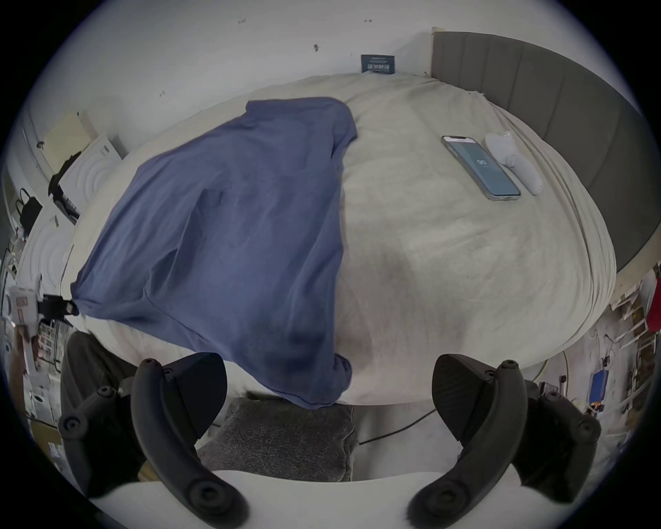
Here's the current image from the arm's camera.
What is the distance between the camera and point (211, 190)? I'd say 0.200 m.
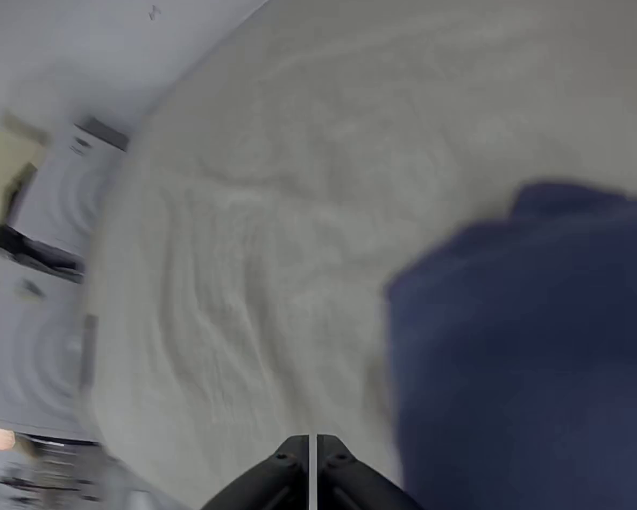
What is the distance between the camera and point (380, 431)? I'd say 0.154 m.
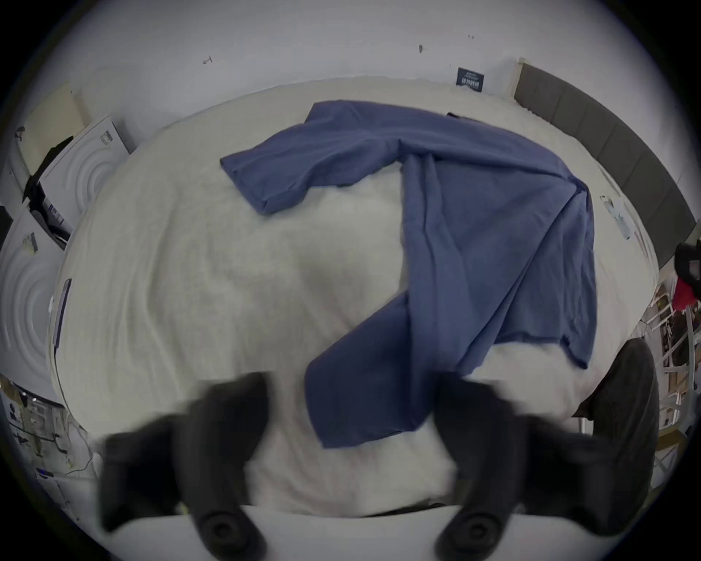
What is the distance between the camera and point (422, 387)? I'd say 0.107 m.
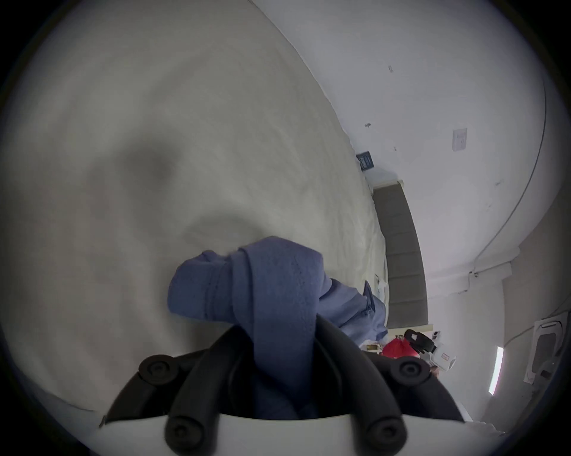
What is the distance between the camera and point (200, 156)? I'd say 0.103 m.
